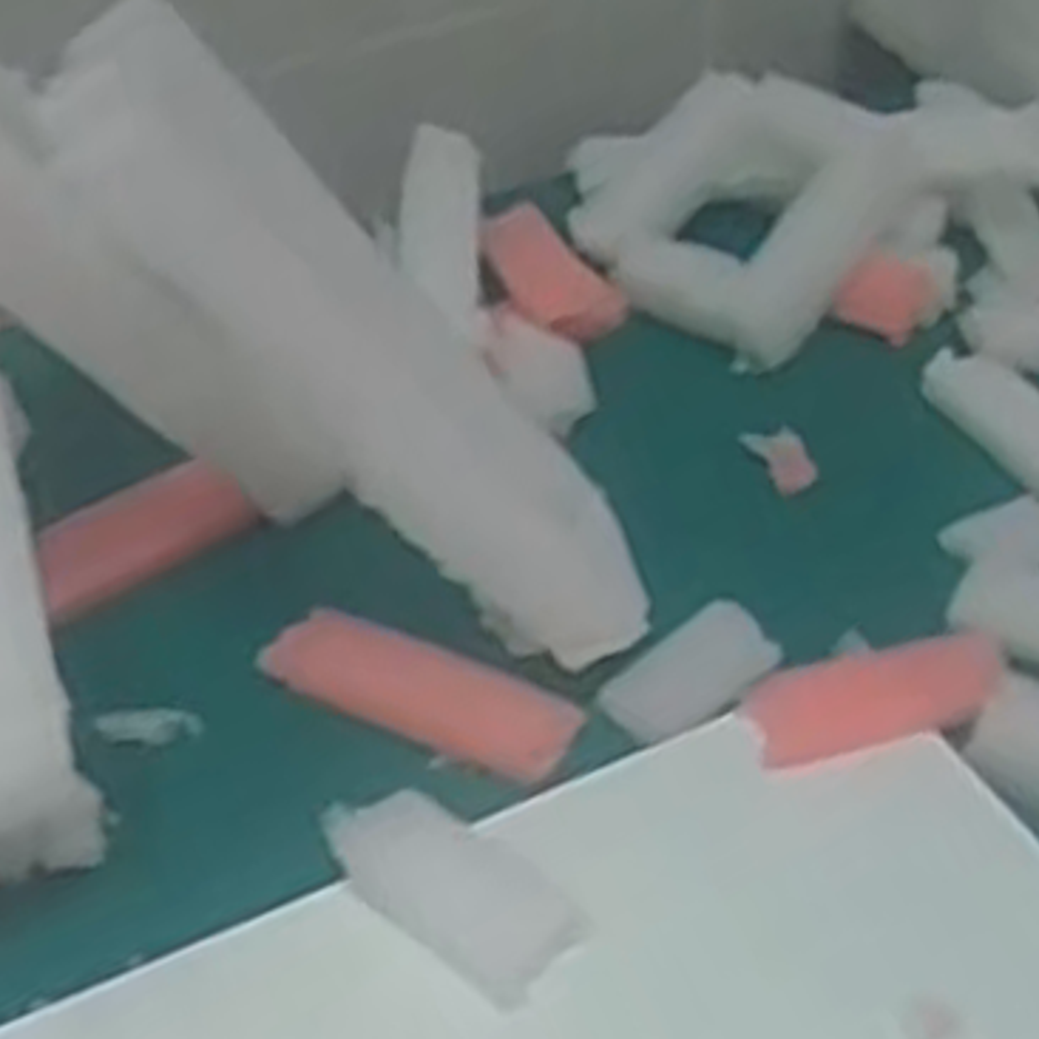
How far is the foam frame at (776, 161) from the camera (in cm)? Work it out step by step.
Opposite edges: (810, 86), (644, 313)
Physical size ≈ 10.1 cm
Apparent size = √((810 - 644)² + (313 - 86)²) = 281 px
Focal length ≈ 1960 px
Depth = focal length · physical size / apparent size = 1960 · 10.1 / 281 = 70.4 cm
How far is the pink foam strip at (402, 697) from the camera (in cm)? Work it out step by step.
Opposite edges: (273, 638), (566, 755)
Physical size ≈ 8.9 cm
Apparent size = √((566 - 273)² + (755 - 638)²) = 315 px
Depth = focal length · physical size / apparent size = 1960 · 8.9 / 315 = 55.4 cm
